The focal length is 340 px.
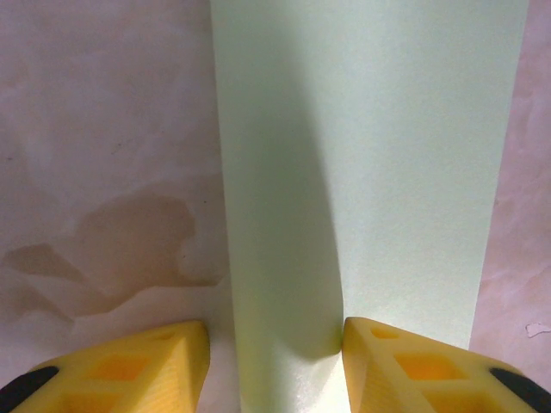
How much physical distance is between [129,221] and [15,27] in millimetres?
42

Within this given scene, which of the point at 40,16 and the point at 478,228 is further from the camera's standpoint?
the point at 478,228

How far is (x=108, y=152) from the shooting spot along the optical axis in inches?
2.82

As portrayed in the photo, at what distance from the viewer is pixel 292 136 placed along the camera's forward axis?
0.082m

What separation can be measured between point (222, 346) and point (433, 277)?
0.232ft

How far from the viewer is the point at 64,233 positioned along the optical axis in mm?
73

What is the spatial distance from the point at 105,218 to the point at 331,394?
0.084 meters

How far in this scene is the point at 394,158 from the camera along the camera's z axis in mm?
93

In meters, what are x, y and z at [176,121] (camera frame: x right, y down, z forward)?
(-0.021, -0.019, 0.074)

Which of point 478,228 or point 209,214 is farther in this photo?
point 478,228

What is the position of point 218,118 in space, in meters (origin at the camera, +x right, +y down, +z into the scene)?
(-0.012, -0.021, 0.077)

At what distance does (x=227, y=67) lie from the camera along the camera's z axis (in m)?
0.074

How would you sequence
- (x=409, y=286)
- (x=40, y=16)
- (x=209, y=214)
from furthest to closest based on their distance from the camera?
(x=409, y=286), (x=209, y=214), (x=40, y=16)

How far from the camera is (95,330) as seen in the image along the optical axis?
0.082m

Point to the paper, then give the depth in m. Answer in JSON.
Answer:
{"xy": [379, 155], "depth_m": 0.091}

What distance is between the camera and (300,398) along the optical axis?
0.331ft

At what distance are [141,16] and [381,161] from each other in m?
0.066

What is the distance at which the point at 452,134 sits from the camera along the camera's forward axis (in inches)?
3.81
